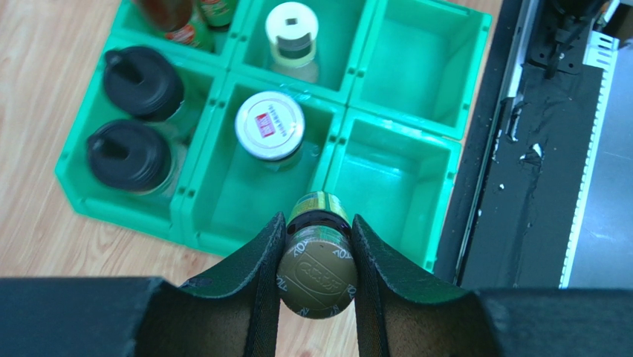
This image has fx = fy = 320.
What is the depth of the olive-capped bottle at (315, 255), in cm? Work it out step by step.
True size ≈ 2.3 cm
Endpoints: (283, 255), (351, 255)
Size in the image = 351 - 283 = 68 px
Distance = focal length * true size / size in the image = 320 * 2.3 / 68 = 10.8 cm
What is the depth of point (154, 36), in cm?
31.2
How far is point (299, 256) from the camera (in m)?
0.109
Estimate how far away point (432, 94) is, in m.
0.403
